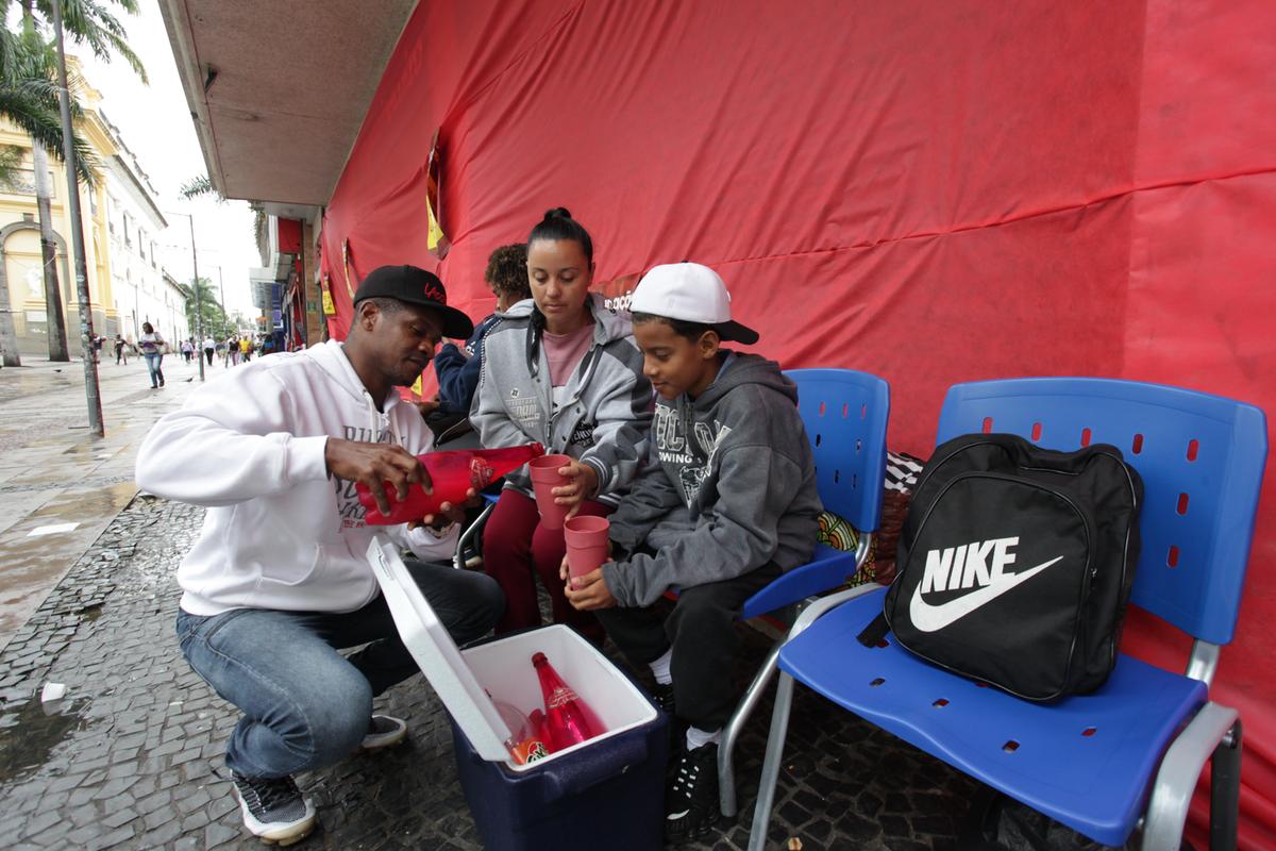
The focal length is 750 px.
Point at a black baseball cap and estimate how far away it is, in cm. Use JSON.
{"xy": [415, 295], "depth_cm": 144.5}
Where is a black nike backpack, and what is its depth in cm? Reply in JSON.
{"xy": [1016, 564], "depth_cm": 110.9}
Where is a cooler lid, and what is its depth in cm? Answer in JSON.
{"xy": [439, 654], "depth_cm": 103.5}
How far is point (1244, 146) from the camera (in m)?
1.17
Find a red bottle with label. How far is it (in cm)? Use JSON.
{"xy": [447, 481], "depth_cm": 130.7}
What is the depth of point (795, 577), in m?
1.38
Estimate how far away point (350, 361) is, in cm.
152.6
